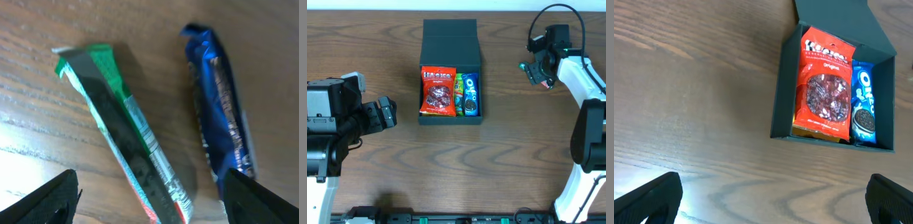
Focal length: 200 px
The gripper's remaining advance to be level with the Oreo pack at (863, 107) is 27 centimetres.
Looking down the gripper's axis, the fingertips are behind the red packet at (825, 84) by 23 centimetres.
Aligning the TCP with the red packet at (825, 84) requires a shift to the right.
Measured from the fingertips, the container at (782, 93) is 26 centimetres away.
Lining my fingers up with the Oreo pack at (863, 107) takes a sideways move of 17 centimetres to the right.
